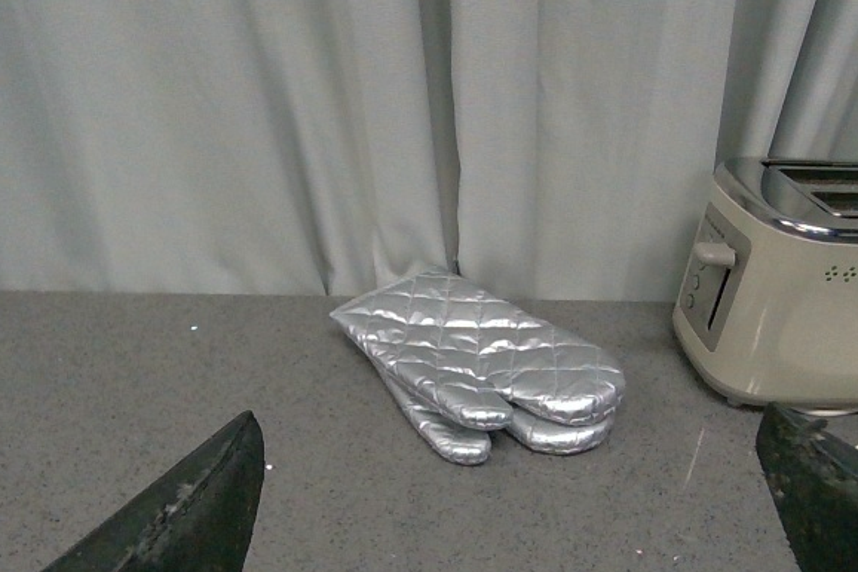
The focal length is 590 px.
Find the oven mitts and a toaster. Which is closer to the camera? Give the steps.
Oven mitts: at (478, 360), depth ≈ 54.5 cm
Toaster: at (820, 309), depth ≈ 46.4 cm
Compare the depths: 46.4 < 54.5
Closer to the camera: toaster
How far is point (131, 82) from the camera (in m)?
0.563
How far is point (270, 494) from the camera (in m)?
0.446
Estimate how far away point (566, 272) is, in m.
0.685
